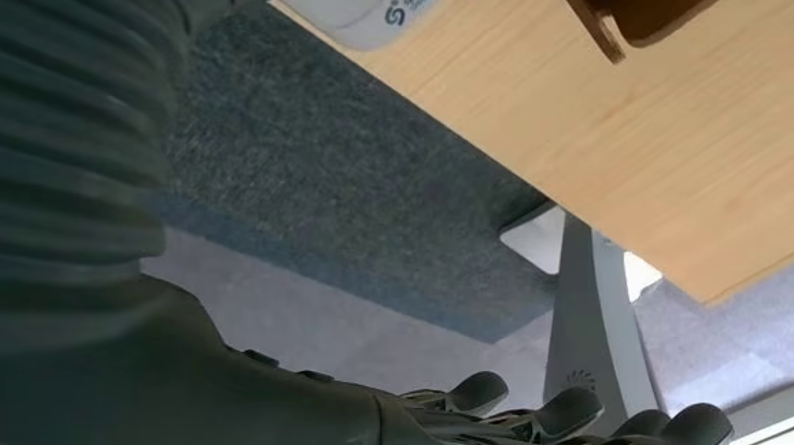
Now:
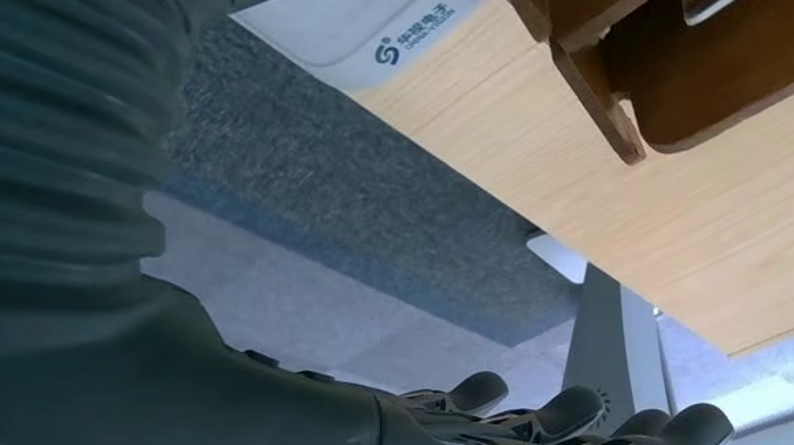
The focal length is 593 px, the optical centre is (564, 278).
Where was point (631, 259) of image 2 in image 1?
[610, 209]
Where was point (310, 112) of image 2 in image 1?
[278, 121]
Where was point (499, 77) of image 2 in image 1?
[486, 37]
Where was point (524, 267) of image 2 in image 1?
[499, 262]
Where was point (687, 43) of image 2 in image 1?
out of view
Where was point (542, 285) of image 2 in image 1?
[518, 279]
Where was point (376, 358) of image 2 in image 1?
[358, 366]
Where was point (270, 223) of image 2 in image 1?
[244, 236]
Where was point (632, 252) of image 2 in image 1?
[610, 201]
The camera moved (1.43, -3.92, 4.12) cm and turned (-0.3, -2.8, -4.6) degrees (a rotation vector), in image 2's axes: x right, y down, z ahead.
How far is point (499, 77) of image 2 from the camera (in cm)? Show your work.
Same point in image 1: (486, 37)
Lens distortion: small
With the camera's turn undone = (486, 37) rotated by (0.3, 2.8, 4.6) degrees = (535, 30)
Shift in y = 30 - 77 = -47 px
Pixels from centre = 30 - 278 = -248 px
Depth = (focal length * move down - pixels from centre * move ahead) / shift = (593 * (-3.92) - (-248) * 4.12) / (-47) = (-2324.56 - (-1021.76)) / (-47) = -1302.8 / (-47) = 27.7 cm
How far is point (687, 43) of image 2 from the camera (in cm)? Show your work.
Same point in image 1: out of view, so can't triangulate
Estimated depth: about 13.5 cm
